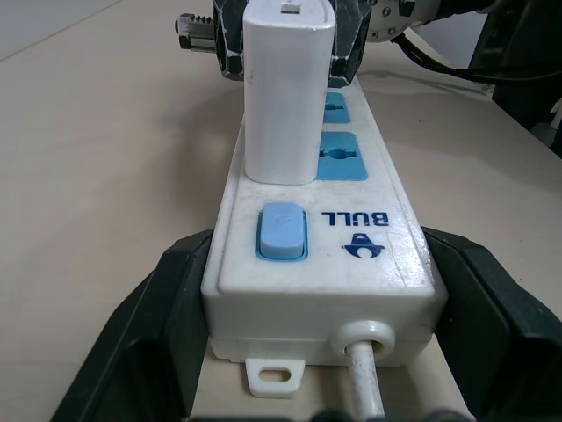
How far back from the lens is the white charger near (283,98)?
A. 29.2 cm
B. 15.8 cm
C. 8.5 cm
C.
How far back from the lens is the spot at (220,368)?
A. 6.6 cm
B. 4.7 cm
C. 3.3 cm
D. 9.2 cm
D.
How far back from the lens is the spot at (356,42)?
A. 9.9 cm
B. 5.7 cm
A.
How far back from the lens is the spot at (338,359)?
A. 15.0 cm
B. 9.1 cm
B.
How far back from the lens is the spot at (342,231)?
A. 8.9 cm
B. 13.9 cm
A.
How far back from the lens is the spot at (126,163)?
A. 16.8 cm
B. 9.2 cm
A.
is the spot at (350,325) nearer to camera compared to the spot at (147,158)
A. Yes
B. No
A.
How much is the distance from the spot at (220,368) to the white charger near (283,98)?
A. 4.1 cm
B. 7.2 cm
B.
